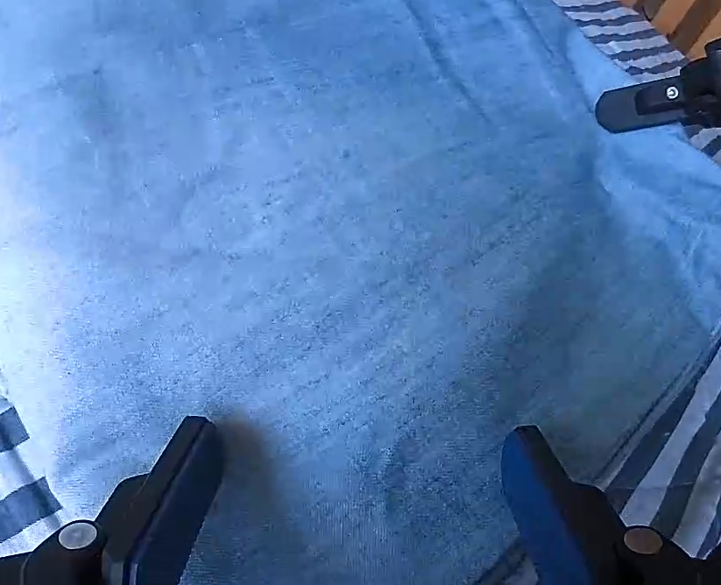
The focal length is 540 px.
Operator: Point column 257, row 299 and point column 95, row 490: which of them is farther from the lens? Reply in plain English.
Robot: My answer is point column 257, row 299.
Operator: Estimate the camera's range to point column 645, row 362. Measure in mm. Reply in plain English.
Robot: 174 millimeters from the camera.
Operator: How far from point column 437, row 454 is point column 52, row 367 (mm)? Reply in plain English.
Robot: Looks like 99 millimeters.
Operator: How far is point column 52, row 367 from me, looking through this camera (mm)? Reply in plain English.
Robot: The camera is 114 millimeters from point column 52, row 367.
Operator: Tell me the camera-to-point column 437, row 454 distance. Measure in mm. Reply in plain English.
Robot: It's roughly 134 millimeters from the lens.
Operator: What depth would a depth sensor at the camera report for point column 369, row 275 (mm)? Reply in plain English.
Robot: The depth is 147 millimeters.
